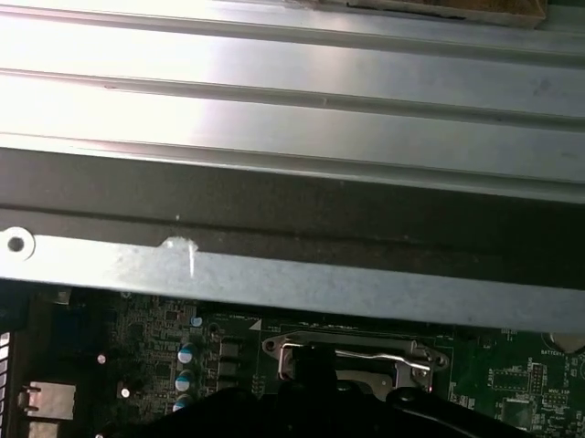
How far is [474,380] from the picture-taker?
20.2 centimetres

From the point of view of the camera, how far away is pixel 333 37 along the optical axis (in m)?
0.224

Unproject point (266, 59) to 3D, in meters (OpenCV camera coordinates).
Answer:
(-0.016, -0.101, 0.222)

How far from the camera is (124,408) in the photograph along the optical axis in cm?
20.2

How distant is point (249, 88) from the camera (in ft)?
0.735

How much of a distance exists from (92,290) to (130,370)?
0.163 ft

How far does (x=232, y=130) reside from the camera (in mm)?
224

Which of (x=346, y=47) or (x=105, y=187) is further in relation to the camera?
(x=346, y=47)

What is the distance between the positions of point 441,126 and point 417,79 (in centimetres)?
3.3

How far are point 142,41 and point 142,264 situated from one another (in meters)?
0.216

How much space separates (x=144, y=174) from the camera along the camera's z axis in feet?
0.166

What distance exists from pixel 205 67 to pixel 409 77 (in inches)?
5.00

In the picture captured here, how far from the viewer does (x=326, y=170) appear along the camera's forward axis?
0.737 ft

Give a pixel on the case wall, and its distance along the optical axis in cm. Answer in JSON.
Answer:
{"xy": [275, 284], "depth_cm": 5.1}

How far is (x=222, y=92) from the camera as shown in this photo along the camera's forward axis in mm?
224

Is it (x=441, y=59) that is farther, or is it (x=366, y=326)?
(x=441, y=59)

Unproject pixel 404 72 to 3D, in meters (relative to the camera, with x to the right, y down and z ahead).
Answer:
(0.070, -0.095, 0.225)
